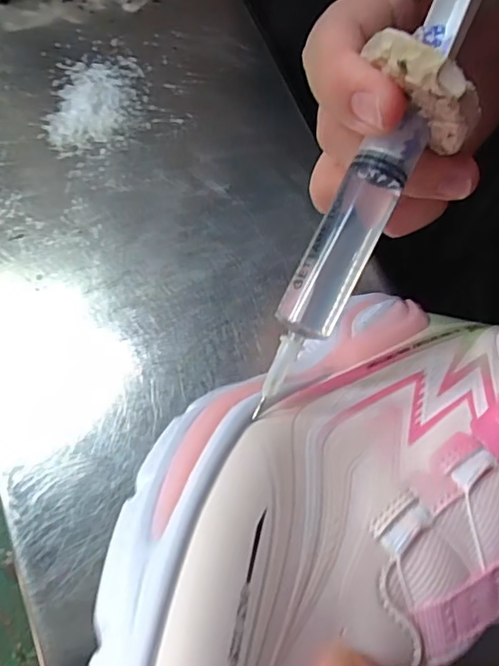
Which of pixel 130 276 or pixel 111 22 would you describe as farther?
pixel 111 22

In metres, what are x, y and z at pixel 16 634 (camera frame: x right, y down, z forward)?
(-0.119, 0.154, 0.289)

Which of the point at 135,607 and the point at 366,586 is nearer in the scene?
the point at 135,607

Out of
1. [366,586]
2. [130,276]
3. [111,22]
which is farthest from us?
[111,22]

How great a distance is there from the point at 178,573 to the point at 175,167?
270 millimetres

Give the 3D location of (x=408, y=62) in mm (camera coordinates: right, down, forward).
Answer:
(38, -65, 133)

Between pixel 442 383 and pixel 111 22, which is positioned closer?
pixel 442 383

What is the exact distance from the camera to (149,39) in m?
0.37

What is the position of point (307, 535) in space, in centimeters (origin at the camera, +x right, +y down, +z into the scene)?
(1.4, 5.0, 14.0)

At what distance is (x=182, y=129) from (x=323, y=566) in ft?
0.95

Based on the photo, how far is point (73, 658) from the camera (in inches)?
10.00

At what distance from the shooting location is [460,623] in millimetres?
147

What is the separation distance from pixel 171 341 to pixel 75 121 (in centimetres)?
15.8

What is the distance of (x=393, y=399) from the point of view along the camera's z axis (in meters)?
0.18

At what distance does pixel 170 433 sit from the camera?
0.505 feet

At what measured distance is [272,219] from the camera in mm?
335

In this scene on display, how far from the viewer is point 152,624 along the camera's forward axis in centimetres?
11.7

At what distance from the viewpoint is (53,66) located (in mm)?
362

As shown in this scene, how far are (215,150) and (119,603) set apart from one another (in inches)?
11.19

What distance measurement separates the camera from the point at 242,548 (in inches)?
5.07

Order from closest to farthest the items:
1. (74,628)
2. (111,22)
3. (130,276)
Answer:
(74,628) < (130,276) < (111,22)

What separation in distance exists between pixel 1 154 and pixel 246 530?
30.3 cm

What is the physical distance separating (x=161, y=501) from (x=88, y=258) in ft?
0.71
